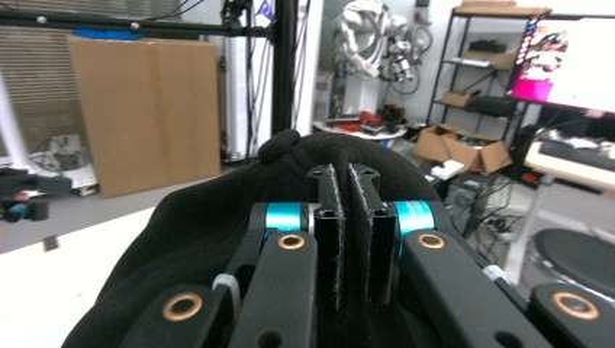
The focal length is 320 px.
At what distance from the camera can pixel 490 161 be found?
7.824 feet

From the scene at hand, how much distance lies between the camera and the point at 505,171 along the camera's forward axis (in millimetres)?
2591

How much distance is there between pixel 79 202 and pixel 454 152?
2.588 m

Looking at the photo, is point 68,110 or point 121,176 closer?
point 121,176

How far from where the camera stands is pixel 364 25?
279.6cm

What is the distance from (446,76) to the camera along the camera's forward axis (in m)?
3.174

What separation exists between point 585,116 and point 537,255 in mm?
895

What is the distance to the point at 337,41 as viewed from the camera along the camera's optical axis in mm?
2800

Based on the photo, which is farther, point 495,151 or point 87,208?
point 495,151

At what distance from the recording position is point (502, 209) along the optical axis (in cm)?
210.3

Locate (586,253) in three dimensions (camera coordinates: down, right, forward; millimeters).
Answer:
(234, 823, 923)

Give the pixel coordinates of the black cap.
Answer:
(218, 210)

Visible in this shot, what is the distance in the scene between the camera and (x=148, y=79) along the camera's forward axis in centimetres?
171.2

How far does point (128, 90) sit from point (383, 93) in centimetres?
261.6

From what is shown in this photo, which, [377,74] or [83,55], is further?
[377,74]

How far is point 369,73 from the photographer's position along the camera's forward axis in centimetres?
278.7

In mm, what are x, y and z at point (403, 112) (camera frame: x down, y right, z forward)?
(-639, 1006, 3286)

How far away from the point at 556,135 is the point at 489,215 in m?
0.649
